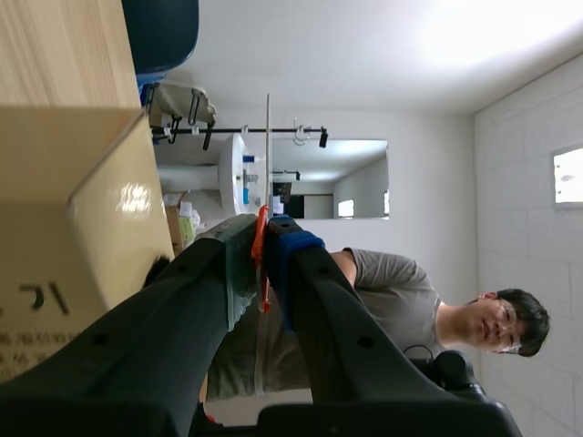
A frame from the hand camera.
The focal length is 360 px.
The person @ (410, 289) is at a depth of 40.4 inches.
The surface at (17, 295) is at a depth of 5.9 inches.
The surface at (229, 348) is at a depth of 40.2 inches.
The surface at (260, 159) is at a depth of 101.5 inches.
